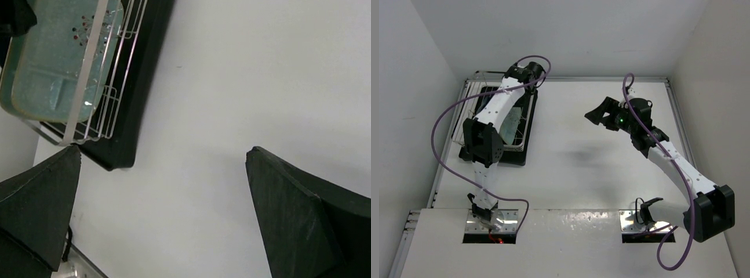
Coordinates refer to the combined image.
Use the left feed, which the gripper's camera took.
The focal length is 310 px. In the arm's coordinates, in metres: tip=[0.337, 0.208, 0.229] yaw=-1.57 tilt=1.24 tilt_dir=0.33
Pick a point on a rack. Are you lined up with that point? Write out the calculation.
Rack: pixel (139, 10)
Where the gripper would land if it went straight down: (323, 169)
Error right in the image ≈ -0.217 m
Error up in the image ≈ 0.252 m
Image right, in the arm's axes = (cos(yaw), sin(yaw)) = (cos(-1.57), sin(-1.57)) = (0.001, -1.000)
Image up, in the arm's axes = (-sin(yaw), cos(yaw)) = (1.000, 0.001)
Move = error right * image right + error up * image up = -0.217 * (0.001, -1.000) + 0.252 * (1.000, 0.001) = (0.252, 0.217) m
Target = tip + move = (0.337, 0.208) + (0.252, 0.217) = (0.589, 0.425) m
Distance to move = sqrt(0.252^2 + 0.217^2) = 0.333 m
Lined up (within 0.02 m)? 0.333 >= 0.02, so no
